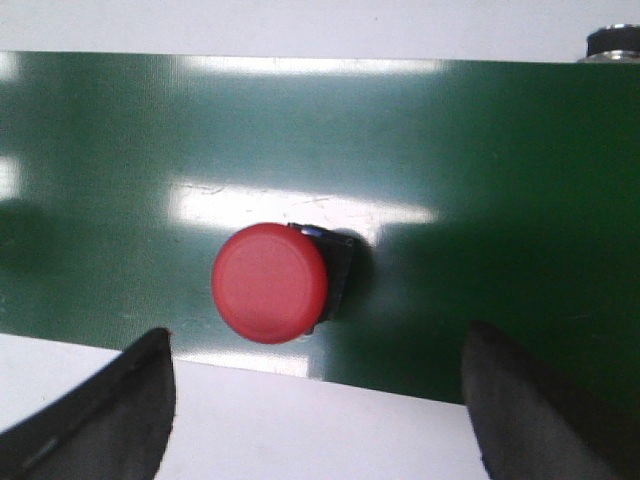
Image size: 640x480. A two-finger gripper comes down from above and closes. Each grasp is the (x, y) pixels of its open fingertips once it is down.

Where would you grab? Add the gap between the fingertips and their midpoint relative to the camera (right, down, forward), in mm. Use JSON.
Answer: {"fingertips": [[270, 199], [309, 357]], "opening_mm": 62, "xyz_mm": [-10, 19, 187]}

